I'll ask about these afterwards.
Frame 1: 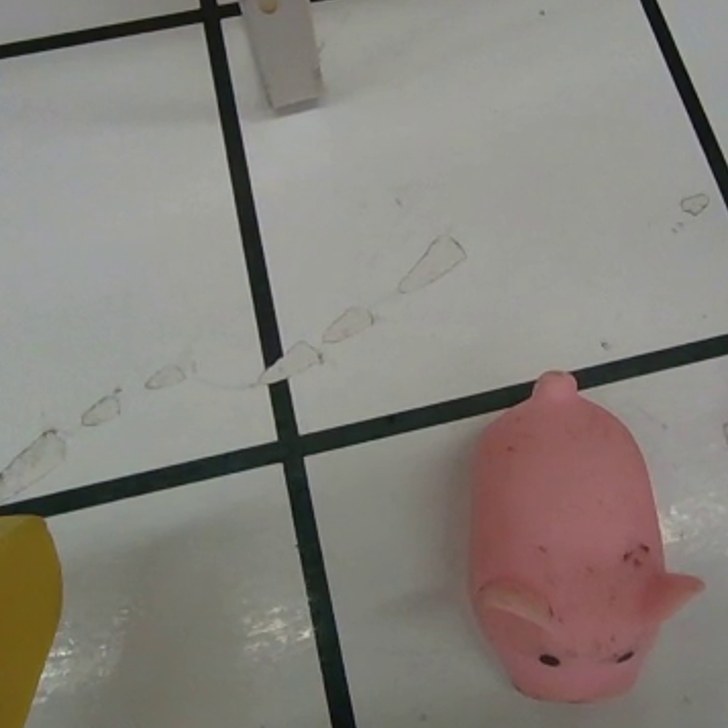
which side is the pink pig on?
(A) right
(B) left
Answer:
A
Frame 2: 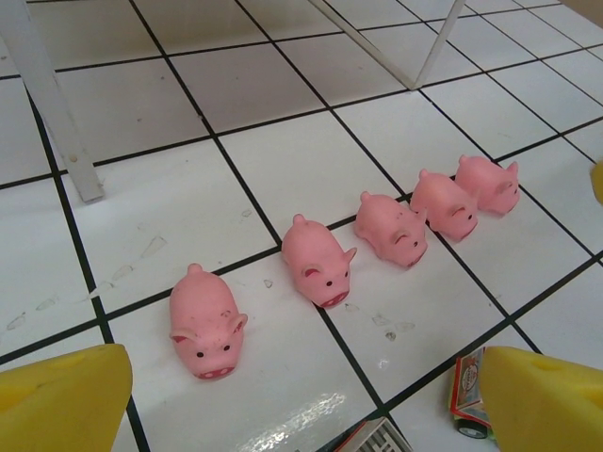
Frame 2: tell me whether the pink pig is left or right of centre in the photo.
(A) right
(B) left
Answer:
B
